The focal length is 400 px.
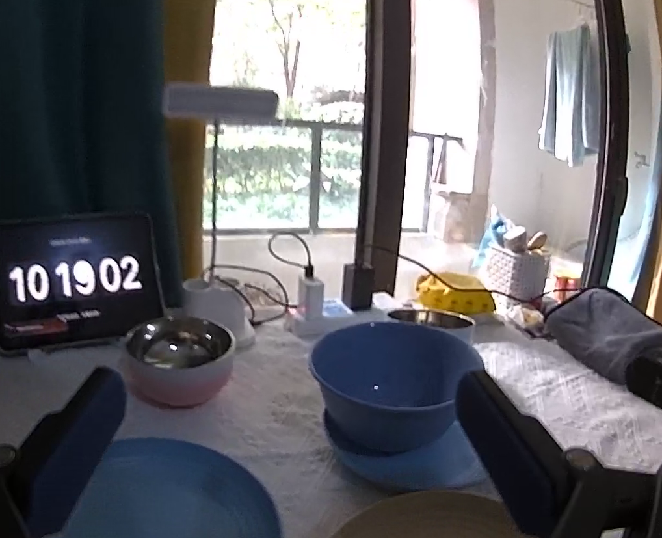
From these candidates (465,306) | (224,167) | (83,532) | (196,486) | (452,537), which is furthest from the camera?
(224,167)

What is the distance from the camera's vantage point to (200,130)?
1.687 ft

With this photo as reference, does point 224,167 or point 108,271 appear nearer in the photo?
point 108,271

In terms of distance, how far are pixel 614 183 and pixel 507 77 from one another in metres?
1.436

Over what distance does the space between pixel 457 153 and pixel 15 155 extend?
7.758ft

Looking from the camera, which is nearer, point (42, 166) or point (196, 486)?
point (196, 486)

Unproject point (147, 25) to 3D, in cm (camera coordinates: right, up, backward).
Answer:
(-22.8, 31.6, -40.4)

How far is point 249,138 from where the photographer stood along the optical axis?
1.989m

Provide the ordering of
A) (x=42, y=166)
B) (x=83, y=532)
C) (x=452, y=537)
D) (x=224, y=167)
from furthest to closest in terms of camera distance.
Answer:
(x=224, y=167) → (x=42, y=166) → (x=452, y=537) → (x=83, y=532)

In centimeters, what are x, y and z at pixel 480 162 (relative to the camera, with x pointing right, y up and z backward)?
(93.3, 64.3, -227.4)

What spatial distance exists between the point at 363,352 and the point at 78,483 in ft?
1.202

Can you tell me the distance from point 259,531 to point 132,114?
502 millimetres

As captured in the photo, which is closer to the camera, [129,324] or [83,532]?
[83,532]

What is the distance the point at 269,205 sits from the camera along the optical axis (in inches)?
84.68

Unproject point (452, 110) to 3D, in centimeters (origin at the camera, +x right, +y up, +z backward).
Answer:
(74.9, 93.8, -219.5)

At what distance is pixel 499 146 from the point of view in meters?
2.249

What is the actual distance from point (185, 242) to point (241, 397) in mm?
263

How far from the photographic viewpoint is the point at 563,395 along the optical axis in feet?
1.435

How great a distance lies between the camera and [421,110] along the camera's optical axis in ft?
7.235

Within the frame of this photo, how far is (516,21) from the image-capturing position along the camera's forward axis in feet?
6.251

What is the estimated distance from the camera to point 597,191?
104.9cm

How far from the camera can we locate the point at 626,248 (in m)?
1.154

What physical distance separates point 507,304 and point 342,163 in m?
1.677
